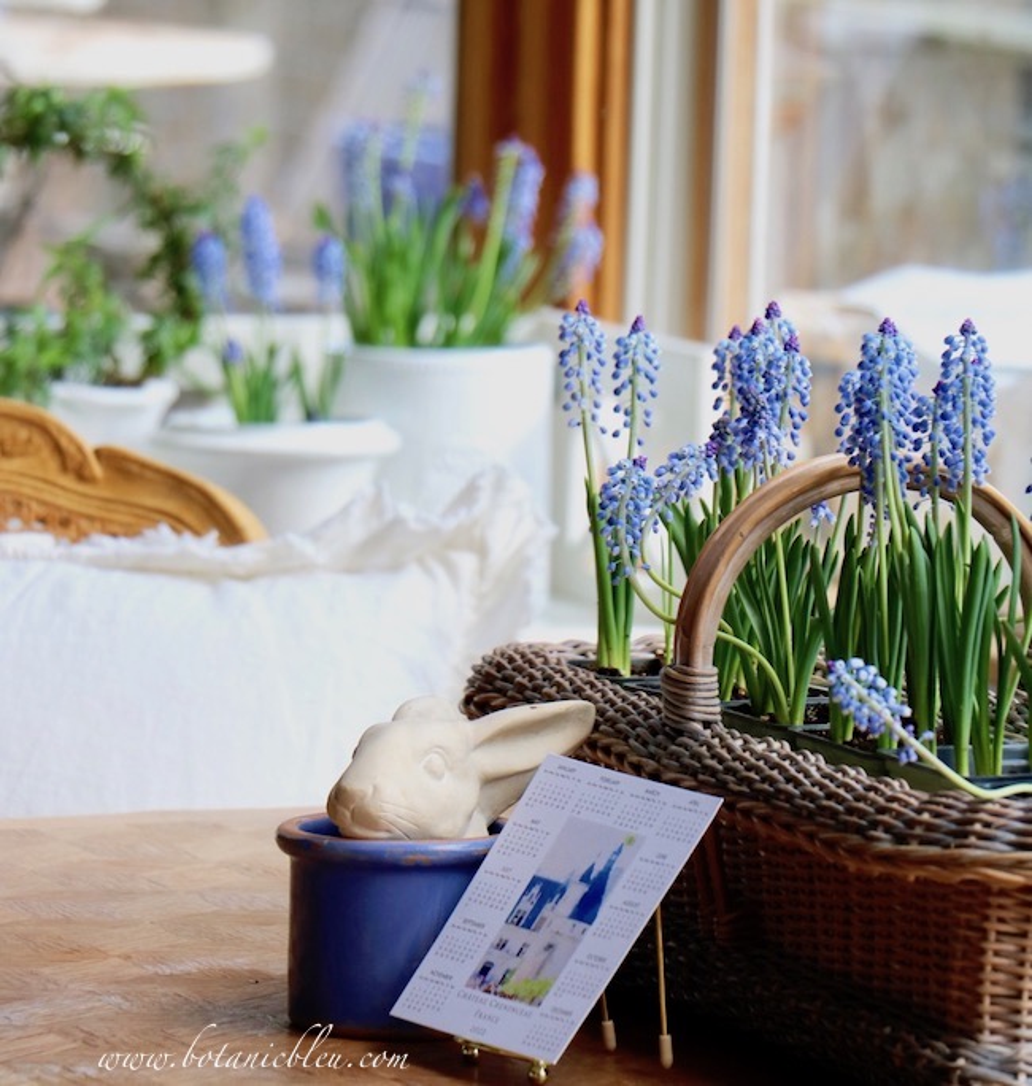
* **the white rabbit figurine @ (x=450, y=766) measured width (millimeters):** 72
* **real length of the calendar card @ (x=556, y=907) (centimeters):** 15.3
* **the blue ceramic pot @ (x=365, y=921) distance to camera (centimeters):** 140.5
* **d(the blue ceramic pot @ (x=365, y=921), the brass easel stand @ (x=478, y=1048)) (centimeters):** 8.1
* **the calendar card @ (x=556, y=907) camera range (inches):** 54.7
